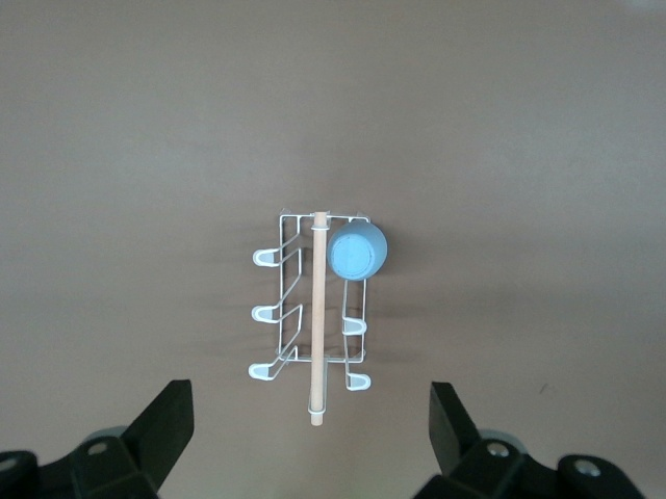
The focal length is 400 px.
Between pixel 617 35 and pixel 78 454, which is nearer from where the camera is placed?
pixel 78 454

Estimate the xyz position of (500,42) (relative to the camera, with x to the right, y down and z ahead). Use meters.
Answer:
(0.234, -0.304, 0.572)

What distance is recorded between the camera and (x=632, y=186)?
0.602m

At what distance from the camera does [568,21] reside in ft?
1.863

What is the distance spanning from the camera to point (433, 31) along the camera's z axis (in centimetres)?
57.1

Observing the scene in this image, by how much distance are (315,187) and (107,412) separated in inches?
19.89

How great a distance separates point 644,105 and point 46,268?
937mm

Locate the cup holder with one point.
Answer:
[313, 313]

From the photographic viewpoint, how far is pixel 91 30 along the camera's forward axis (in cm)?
57.4

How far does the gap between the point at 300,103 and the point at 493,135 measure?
0.946 feet

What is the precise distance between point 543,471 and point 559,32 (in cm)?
65.2

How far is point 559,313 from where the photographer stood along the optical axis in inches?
24.90

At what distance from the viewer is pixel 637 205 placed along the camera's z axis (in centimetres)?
60.7

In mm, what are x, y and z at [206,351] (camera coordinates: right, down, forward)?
(-208, 157, 645)

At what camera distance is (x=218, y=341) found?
0.643 metres

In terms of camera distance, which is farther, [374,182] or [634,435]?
[634,435]

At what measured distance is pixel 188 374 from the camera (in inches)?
25.65

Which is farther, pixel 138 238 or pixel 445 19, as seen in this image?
pixel 138 238
